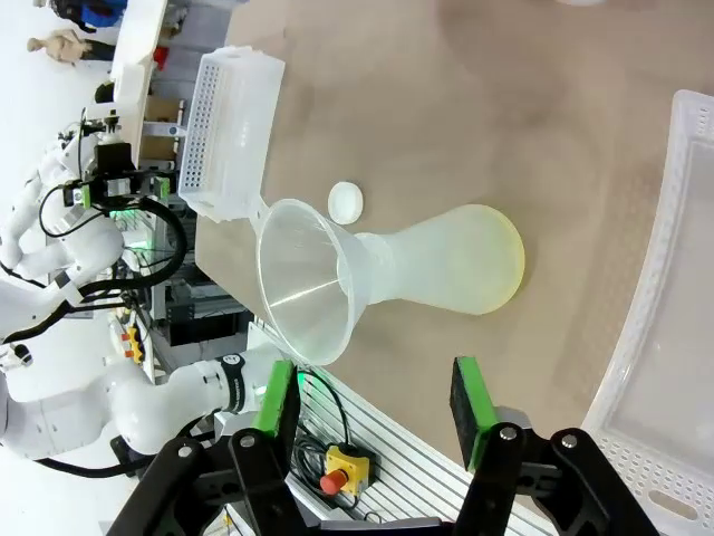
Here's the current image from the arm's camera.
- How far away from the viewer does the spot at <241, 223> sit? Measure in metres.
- 0.712 m
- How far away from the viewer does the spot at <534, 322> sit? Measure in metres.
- 0.349 m
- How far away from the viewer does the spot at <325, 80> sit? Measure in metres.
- 0.526 m
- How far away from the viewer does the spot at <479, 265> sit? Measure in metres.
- 0.306 m
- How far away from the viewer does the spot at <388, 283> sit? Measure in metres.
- 0.256 m
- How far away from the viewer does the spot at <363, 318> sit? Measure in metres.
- 0.508 m
